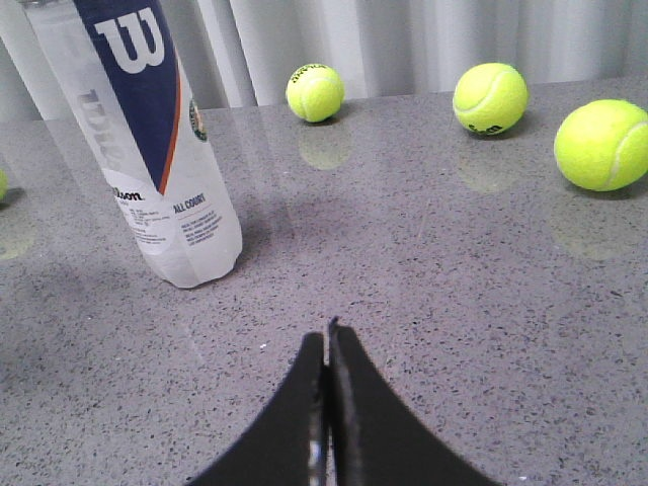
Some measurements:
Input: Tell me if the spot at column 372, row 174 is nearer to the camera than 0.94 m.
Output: Yes
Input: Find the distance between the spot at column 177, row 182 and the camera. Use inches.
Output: 12.6 in
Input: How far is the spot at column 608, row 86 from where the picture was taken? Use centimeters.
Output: 53.9 cm
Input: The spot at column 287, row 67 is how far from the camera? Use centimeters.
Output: 67.6 cm
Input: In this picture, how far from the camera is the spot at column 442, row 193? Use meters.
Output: 0.423 m
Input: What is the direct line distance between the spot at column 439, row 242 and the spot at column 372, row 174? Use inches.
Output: 5.1 in
